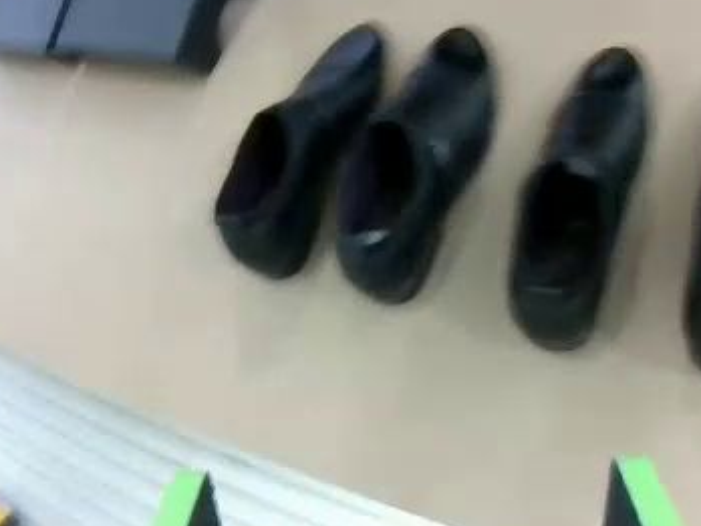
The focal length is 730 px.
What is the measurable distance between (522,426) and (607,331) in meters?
0.10

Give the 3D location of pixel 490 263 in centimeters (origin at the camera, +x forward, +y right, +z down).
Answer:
(60.0, 11.6, 0.0)

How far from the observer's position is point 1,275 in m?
0.81

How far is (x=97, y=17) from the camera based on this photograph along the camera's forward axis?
0.81 m

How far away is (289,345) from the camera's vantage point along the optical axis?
2.099ft

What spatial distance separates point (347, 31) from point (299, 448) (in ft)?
1.40

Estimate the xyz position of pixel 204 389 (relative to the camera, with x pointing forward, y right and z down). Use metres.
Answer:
(0.654, -0.134, 0.115)

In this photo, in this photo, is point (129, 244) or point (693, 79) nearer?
point (693, 79)

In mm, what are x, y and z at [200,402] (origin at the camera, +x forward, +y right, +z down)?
(650, -137, 125)

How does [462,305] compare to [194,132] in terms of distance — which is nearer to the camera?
[462,305]

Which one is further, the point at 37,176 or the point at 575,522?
the point at 37,176

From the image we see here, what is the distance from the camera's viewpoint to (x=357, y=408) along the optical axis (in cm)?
59.5

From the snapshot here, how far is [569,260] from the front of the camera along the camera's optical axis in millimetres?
504

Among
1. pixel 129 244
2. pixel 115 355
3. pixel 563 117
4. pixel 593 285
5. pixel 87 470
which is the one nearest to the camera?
pixel 593 285

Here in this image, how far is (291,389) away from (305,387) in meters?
0.01

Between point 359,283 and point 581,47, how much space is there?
1.014ft

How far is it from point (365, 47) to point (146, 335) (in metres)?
0.35

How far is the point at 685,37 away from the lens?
1.998ft

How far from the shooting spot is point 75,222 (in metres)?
0.80

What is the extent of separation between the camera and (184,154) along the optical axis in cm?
77.0

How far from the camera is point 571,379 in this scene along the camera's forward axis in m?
0.54

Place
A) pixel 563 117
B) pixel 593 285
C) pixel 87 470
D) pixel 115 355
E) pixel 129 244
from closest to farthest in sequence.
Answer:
pixel 593 285
pixel 563 117
pixel 115 355
pixel 129 244
pixel 87 470

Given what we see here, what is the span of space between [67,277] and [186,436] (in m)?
0.22
